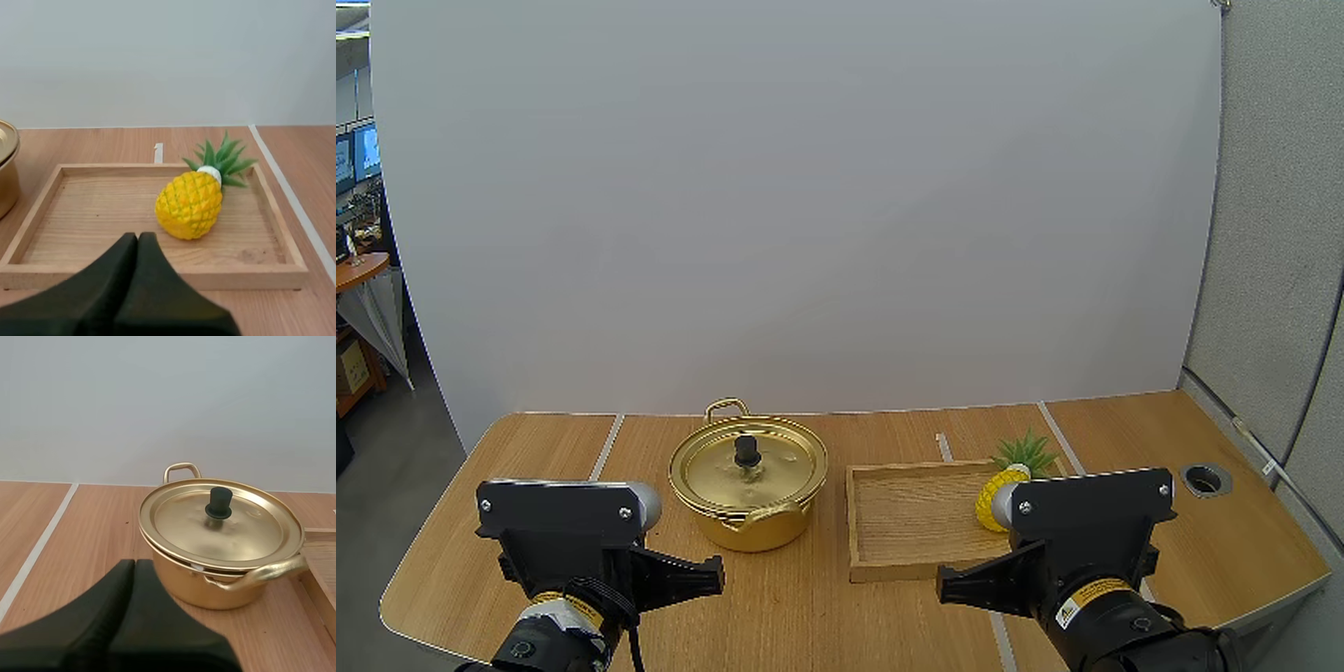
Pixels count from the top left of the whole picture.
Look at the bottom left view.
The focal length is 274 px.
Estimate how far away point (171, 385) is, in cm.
40.9
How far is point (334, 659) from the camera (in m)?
0.233
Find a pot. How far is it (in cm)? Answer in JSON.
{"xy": [217, 577], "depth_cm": 22.5}
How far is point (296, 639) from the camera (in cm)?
24.8
